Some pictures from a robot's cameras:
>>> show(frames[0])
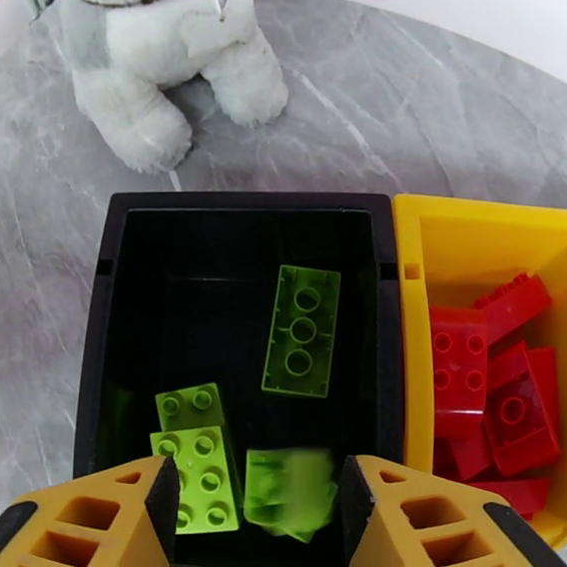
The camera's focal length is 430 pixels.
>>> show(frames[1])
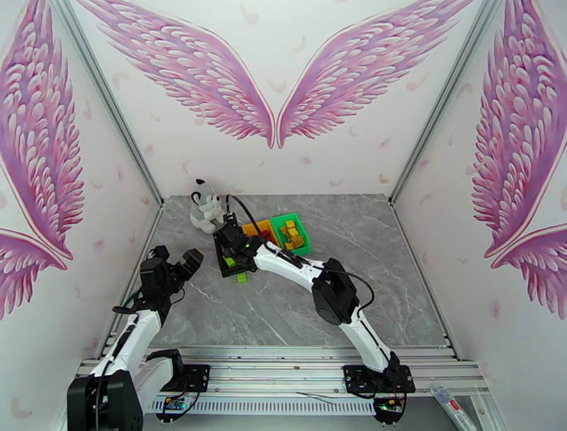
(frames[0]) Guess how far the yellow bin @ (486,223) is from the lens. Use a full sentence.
The yellow bin @ (486,223) has a depth from the camera of 16.6 centimetres.
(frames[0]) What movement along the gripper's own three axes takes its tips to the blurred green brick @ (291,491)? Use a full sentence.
In the end effector's own frame, reaching the blurred green brick @ (291,491) takes a move of 1.2 centimetres to the right, 6.5 centimetres down and 3.6 centimetres forward.
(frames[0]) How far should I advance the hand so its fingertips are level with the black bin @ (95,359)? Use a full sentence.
The approach depth from the fingertips to the black bin @ (95,359) is about 5.9 centimetres.
